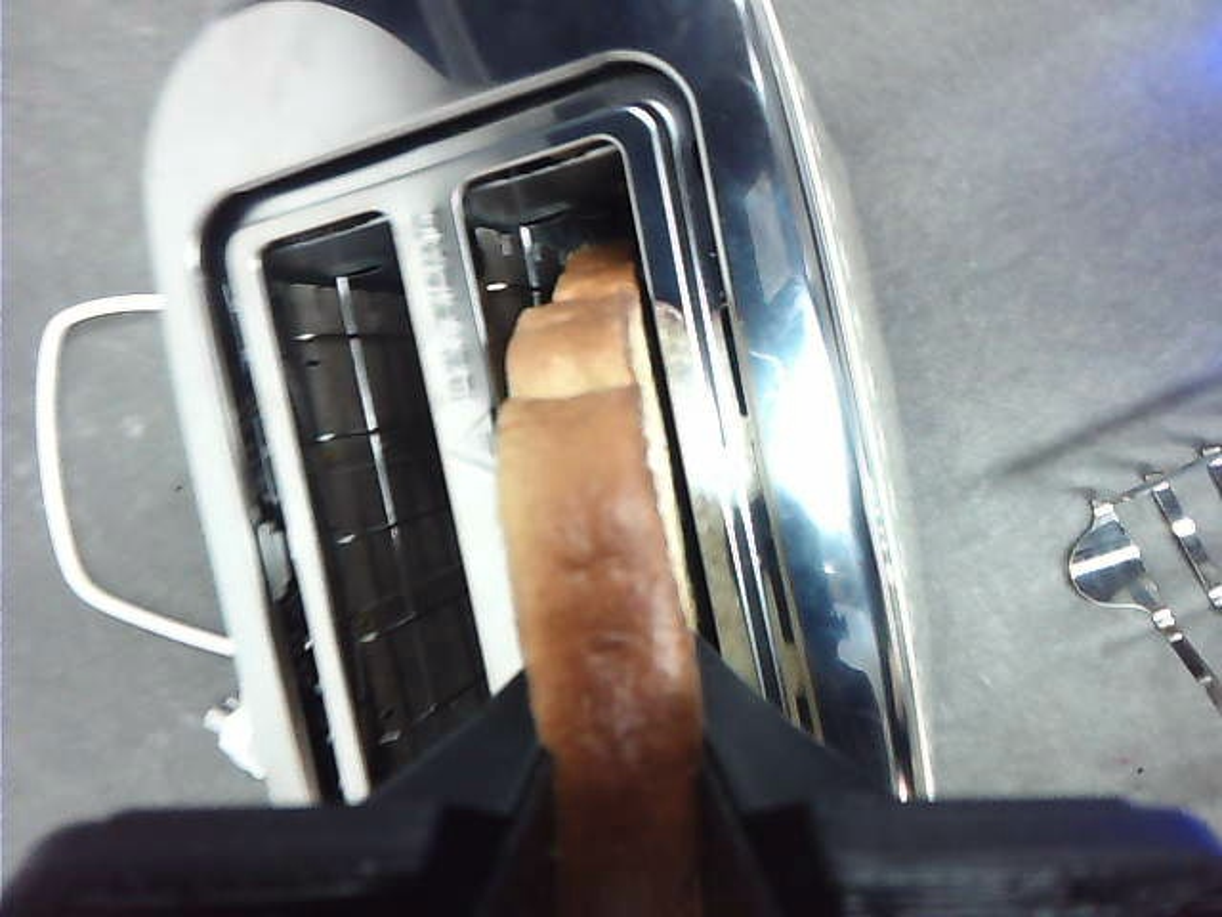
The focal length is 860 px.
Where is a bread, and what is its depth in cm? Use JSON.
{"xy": [596, 562], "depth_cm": 8.7}
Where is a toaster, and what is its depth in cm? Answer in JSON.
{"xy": [379, 176], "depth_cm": 18.6}
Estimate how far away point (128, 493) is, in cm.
45.9
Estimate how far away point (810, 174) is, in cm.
16.3
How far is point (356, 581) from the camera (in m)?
0.215
